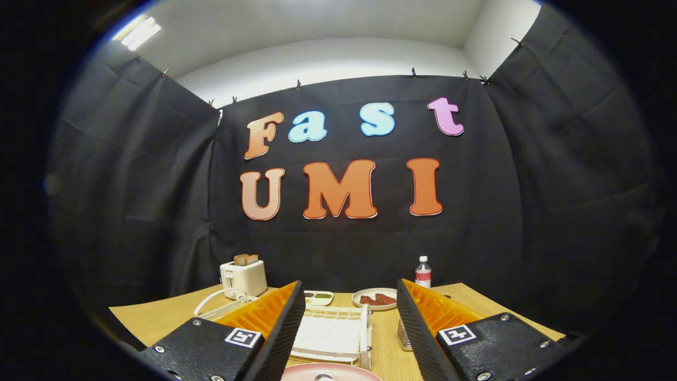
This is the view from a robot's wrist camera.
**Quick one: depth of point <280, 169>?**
1.03 m

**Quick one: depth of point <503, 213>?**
0.76 m

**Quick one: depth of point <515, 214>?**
0.74 m

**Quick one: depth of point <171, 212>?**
0.81 m

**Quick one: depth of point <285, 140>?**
1.07 m

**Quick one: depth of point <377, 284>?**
0.81 m

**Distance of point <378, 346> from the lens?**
0.34 m

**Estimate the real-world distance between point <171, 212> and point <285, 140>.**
0.75 m

